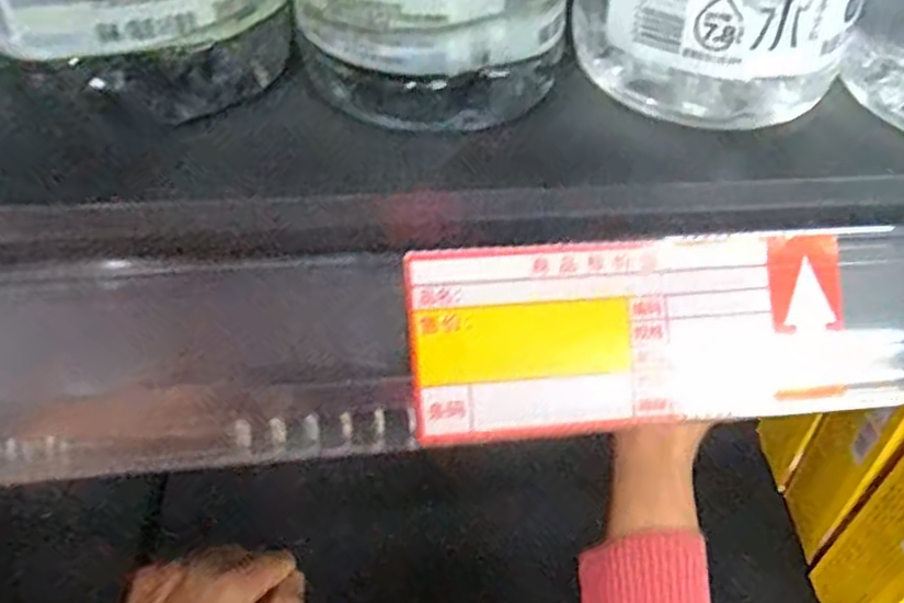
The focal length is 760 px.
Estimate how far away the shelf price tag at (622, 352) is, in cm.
16.0
